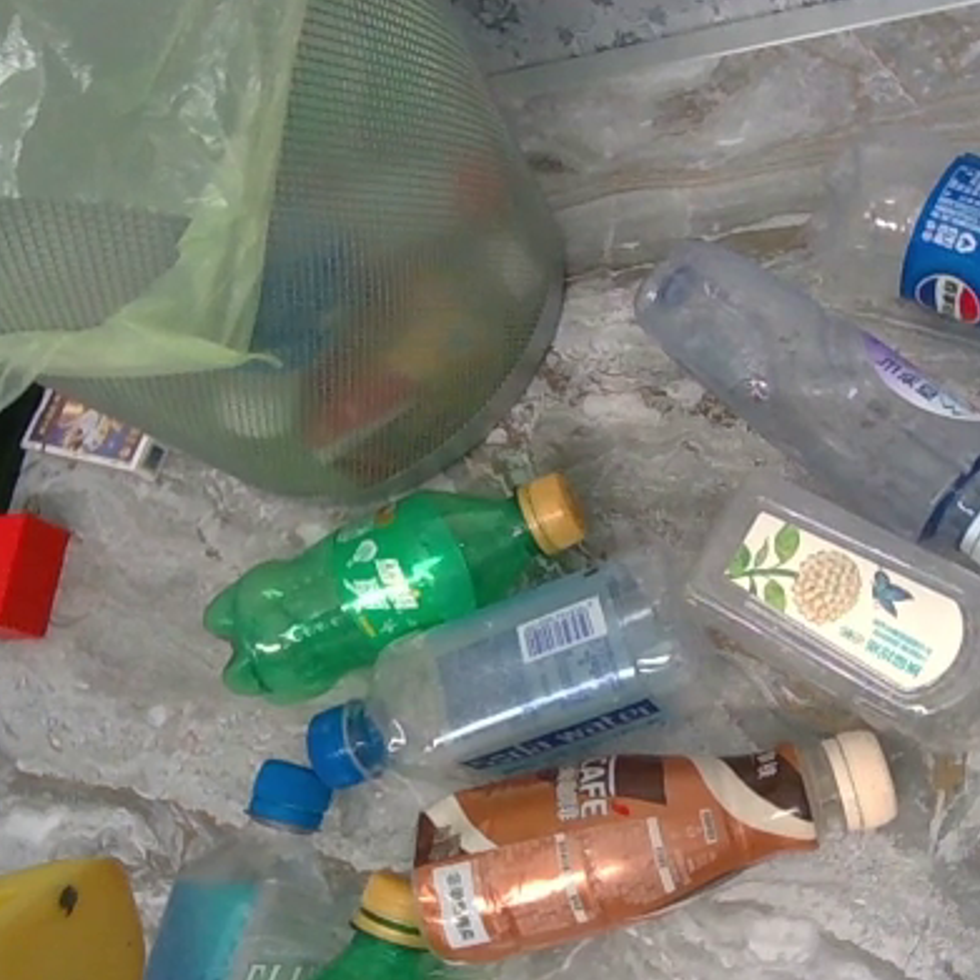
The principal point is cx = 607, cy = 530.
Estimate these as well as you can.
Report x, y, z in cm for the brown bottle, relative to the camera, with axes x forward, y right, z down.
(32.0, -1.9, 10.7)

